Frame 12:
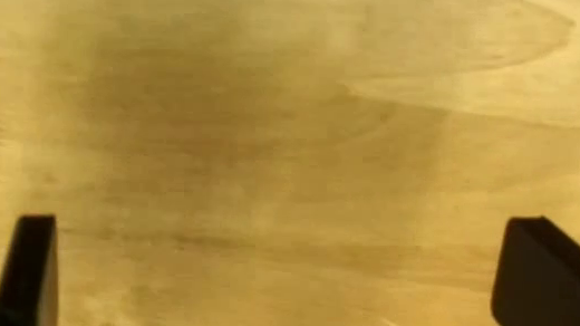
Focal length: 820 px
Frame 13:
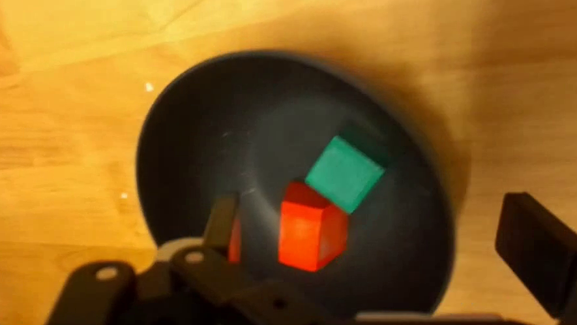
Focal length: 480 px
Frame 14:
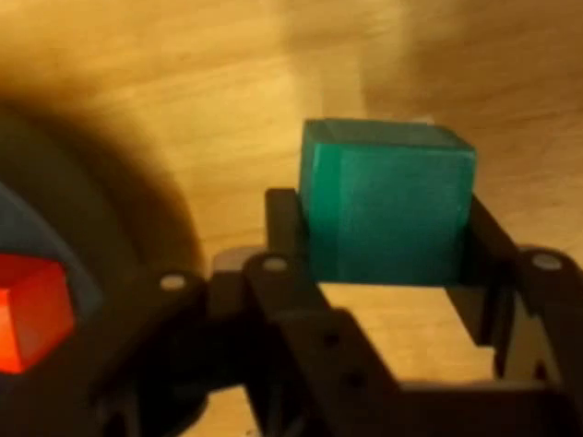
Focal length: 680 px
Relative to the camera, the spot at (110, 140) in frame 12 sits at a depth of 34 centimetres.
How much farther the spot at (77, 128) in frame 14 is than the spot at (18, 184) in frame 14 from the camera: 6 centimetres.
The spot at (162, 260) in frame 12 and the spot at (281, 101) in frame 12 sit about 9 centimetres from each other.
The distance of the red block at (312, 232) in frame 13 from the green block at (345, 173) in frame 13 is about 4 centimetres.
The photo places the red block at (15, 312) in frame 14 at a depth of 27 centimetres.
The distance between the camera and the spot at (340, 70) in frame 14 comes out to 22 centimetres.
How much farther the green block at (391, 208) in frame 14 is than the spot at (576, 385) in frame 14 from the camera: 6 centimetres.
